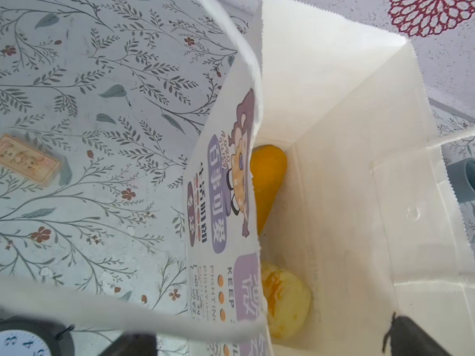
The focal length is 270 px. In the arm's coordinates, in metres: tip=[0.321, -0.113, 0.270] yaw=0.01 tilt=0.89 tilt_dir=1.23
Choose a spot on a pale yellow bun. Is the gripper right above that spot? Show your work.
Pale yellow bun: at (286, 303)
Where the gripper would land: (255, 327)
Offset right in the image ≈ 0.075 m
Offset up in the image ≈ -0.001 m
Image right, in the arm's axes = (cos(yaw), sin(yaw)) = (cos(0.01), sin(0.01)) = (1.000, 0.010)
Image up, in the arm's axes = (-sin(yaw), cos(yaw)) = (-0.010, 1.000)
Move = offset right × image right + offset up × image up = 0.075 × (1.000, 0.010) + (-0.001) × (-0.010, 1.000) = (0.075, 0.000) m
Target = tip + move = (0.321, -0.113) + (0.075, 0.000) = (0.396, -0.113) m
Length of the move = √(0.075² + 0.000²) = 0.075 m
Lined up (within 0.02 m)? 0.075 ≥ 0.02, so no
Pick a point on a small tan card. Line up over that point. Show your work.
Small tan card: at (24, 161)
Where the gripper would land: (255, 327)
Offset right in the image ≈ -0.185 m
Offset up in the image ≈ 0.135 m
Image right, in the arm's axes = (cos(yaw), sin(yaw)) = (cos(0.01), sin(0.01)) = (1.000, 0.010)
Image up, in the arm's axes = (-sin(yaw), cos(yaw)) = (-0.010, 1.000)
Move = offset right × image right + offset up × image up = -0.185 × (1.000, 0.010) + 0.135 × (-0.010, 1.000) = (-0.186, 0.133) m
Target = tip + move = (0.321, -0.113) + (-0.186, 0.133) = (0.135, 0.020) m
Length of the move = √((-0.186)² + 0.133²) = 0.229 m
Lined up already (within 0.02 m)? 0.229 ≥ 0.02, so no
